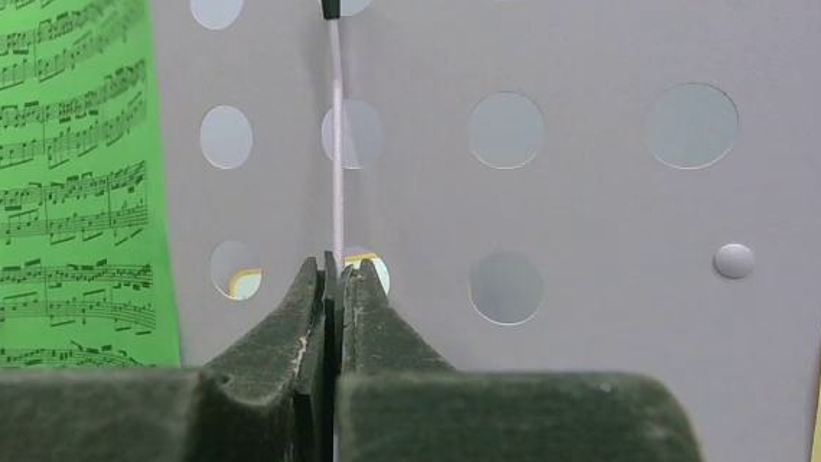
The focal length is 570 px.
**Question:** how far from the green sheet @ (35, 188) are the gripper tips right now
**Answer:** 17.3 centimeters.

